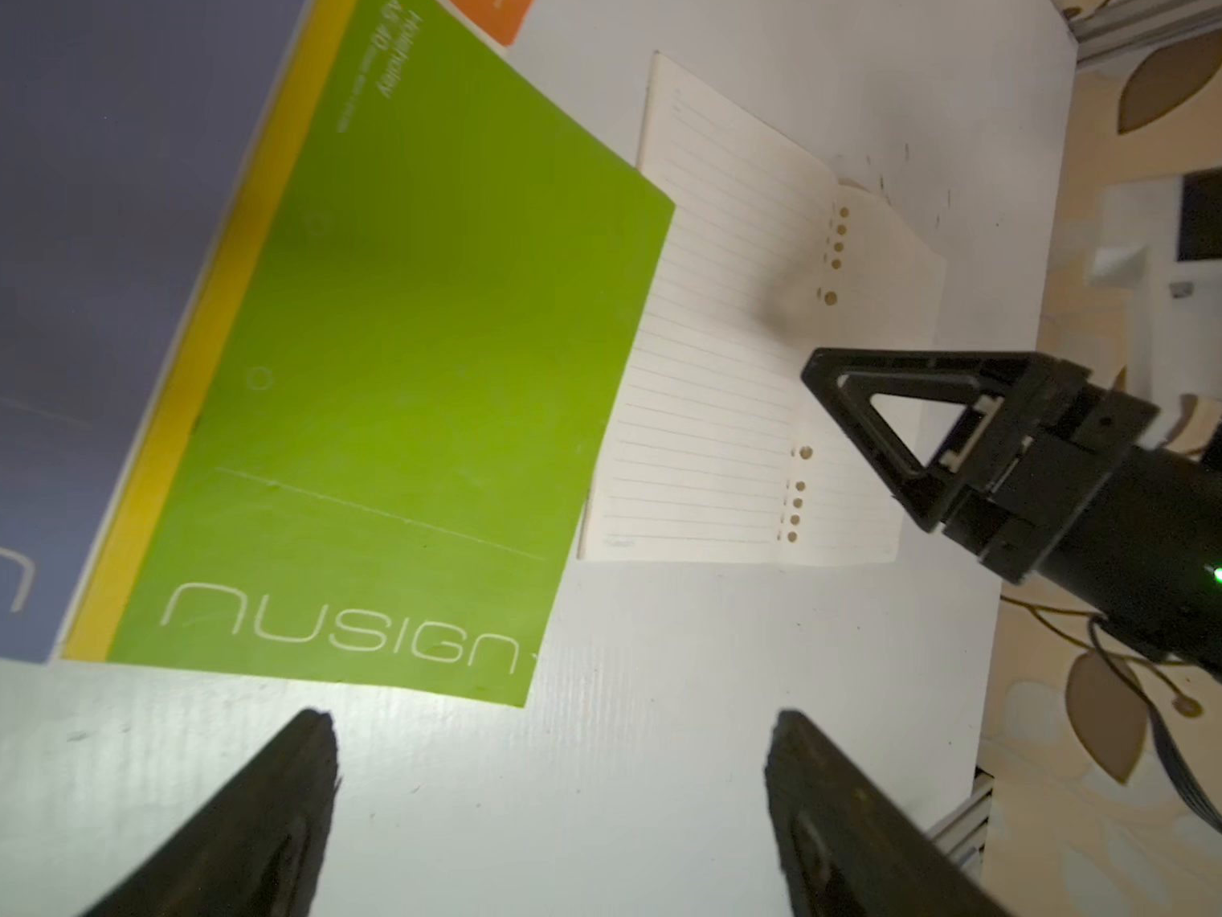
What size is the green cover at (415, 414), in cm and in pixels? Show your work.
Actual span ≈ 21.2 cm
Edge pixels: (315, 679), (537, 93)
Span in the image = sqrt((537 - 315)^2 + (679 - 93)^2) = 627 px
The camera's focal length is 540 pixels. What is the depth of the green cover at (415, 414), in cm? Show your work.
Distance = focal length * actual span / span in the image = 540 * 21.2 / 627 = 18.3 cm
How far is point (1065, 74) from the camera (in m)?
0.492
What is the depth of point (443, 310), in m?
0.192
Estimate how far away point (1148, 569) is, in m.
0.184
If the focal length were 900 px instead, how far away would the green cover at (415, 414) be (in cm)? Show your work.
Distance = focal length * actual span / span in the image = 900 * 21.2 / 627 = 30.4 cm
